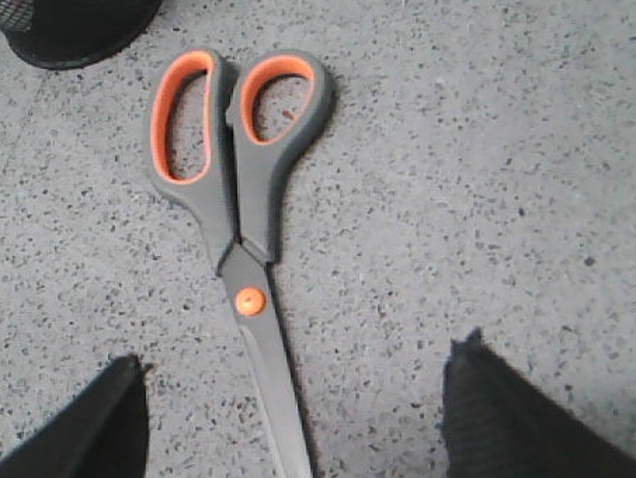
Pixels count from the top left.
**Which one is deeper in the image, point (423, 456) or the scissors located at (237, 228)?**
scissors located at (237, 228)

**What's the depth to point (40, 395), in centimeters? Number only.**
24.4

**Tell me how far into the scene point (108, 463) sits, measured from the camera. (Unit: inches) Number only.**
3.6

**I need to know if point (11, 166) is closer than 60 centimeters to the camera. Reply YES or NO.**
YES.

